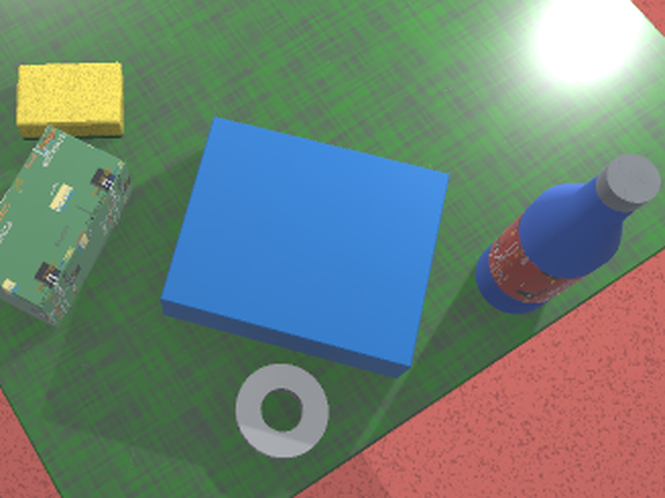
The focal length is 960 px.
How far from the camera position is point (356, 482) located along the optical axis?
1.424 m

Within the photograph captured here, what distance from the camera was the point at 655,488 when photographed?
4.846 ft

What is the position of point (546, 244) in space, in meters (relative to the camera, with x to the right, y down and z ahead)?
(0.137, -0.004, 0.663)

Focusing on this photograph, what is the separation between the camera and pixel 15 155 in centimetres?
78.4

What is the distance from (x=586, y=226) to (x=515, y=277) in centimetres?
10.4

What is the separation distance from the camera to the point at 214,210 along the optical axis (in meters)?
0.734

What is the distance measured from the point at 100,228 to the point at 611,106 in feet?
1.456

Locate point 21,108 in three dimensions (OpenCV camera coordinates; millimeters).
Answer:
(-255, -115, 761)

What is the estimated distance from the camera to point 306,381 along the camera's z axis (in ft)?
2.443

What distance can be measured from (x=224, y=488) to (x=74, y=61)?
0.380 meters

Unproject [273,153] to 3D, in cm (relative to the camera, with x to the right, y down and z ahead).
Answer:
(-4.6, -7.4, 75.3)

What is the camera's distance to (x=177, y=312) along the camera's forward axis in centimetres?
73.8

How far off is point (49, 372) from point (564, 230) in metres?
0.393

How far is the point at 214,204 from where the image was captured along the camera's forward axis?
28.95 inches

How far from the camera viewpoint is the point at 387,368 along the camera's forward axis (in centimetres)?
74.5

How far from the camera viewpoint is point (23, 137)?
0.781 metres
